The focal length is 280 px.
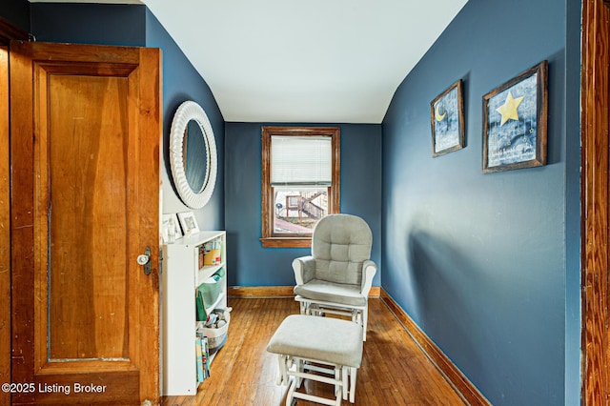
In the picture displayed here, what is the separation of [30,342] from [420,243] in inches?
108

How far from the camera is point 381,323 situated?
2846 mm

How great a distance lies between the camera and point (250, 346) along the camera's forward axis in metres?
2.40

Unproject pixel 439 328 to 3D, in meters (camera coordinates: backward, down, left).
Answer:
(-2.10, 0.94, -1.01)

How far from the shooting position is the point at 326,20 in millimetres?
1924

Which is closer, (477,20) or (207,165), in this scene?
(477,20)

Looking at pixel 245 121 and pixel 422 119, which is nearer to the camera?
pixel 422 119

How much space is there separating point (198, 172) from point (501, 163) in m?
2.28

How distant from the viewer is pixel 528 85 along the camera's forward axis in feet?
4.15

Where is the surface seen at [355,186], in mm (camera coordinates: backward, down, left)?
(-3693, -220, -659)

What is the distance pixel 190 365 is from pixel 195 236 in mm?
908

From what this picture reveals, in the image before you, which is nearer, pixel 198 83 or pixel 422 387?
pixel 422 387

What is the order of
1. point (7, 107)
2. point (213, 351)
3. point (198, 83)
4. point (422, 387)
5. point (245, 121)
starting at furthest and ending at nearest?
point (245, 121) → point (198, 83) → point (213, 351) → point (422, 387) → point (7, 107)

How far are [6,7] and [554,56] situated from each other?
109 inches

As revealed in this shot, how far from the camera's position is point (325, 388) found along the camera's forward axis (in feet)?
6.10

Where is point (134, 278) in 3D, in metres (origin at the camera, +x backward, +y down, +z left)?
(-1.64, 0.44, 0.99)

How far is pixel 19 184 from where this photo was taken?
5.15 feet

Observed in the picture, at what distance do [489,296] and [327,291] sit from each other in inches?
50.0

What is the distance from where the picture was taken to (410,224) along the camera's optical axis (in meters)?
2.72

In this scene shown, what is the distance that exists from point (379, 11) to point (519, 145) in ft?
4.00

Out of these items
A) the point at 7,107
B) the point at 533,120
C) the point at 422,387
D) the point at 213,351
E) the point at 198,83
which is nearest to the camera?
the point at 533,120

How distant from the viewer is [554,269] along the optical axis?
116 cm

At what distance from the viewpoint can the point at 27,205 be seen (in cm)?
157
